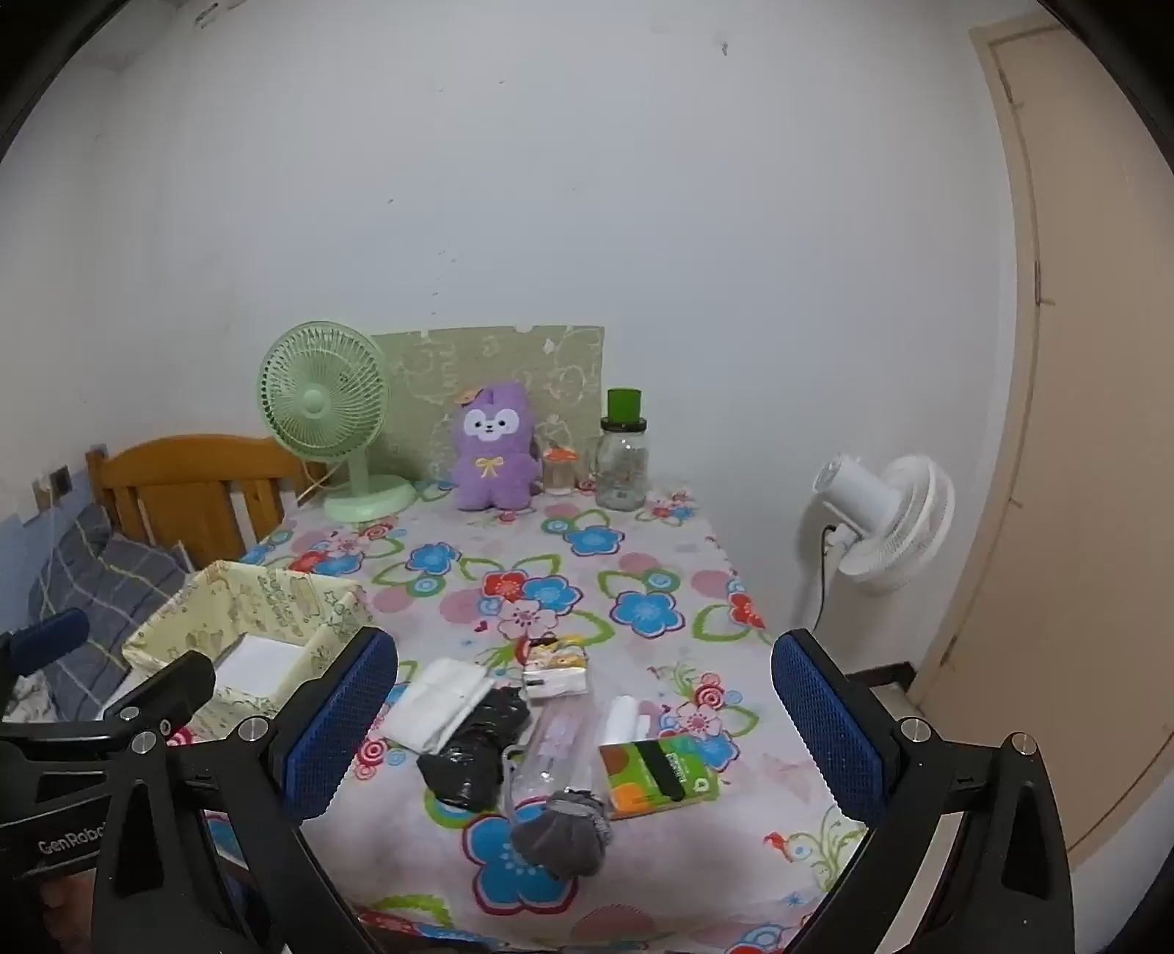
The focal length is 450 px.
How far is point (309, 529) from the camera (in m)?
0.638
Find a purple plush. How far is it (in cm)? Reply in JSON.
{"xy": [495, 468], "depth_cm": 69.3}
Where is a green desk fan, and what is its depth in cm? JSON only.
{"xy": [323, 385], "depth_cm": 54.1}
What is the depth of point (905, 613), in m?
1.030
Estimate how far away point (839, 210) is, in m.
0.637
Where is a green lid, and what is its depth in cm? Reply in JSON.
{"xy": [621, 398], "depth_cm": 65.7}
